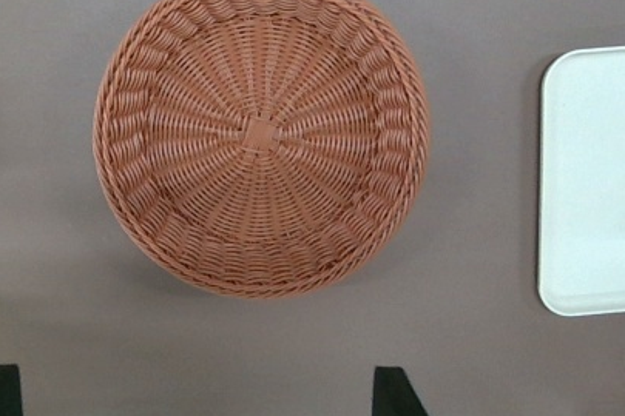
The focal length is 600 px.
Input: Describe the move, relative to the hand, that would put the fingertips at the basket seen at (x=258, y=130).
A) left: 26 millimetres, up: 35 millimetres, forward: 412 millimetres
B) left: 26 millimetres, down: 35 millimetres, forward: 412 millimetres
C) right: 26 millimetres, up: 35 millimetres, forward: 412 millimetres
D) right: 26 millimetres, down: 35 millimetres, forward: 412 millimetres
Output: C
